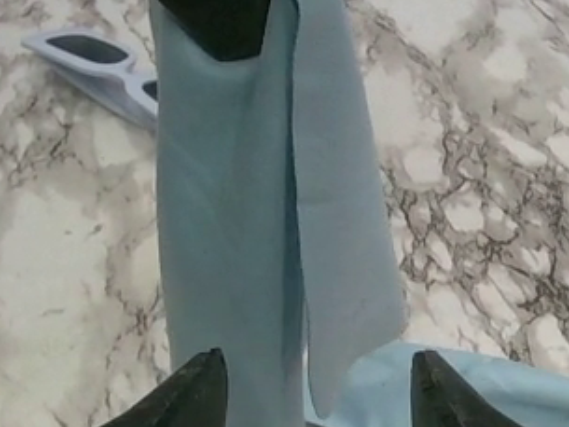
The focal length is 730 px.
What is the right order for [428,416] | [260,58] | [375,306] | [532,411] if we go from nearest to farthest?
1. [428,416]
2. [260,58]
3. [375,306]
4. [532,411]

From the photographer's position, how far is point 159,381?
319 millimetres

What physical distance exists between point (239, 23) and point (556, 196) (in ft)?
1.08

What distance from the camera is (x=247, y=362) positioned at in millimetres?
162

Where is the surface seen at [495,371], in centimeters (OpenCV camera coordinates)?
(8.8, 6.6, 29.5)

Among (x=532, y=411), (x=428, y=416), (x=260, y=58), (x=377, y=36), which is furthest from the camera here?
(x=377, y=36)

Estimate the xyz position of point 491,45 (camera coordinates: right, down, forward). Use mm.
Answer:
(145, -117, 512)

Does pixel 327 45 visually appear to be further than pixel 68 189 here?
No

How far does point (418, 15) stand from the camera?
0.54 meters

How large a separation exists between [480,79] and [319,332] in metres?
0.37

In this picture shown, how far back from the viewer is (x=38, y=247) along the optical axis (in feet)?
1.22

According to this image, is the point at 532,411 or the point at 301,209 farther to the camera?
the point at 532,411

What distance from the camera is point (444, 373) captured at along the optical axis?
12.4 cm

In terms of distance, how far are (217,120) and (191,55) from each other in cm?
1.2

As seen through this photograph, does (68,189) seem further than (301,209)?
Yes

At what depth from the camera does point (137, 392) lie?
31.5 centimetres

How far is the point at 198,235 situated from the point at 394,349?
0.20m

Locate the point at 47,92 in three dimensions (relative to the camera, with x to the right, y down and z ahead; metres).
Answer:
(-0.141, -0.072, 0.456)

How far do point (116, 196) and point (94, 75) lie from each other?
7.6 cm

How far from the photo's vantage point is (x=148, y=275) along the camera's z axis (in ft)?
1.18

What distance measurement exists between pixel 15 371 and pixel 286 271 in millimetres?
215

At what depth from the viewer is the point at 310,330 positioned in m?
0.15

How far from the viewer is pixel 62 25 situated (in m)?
0.51
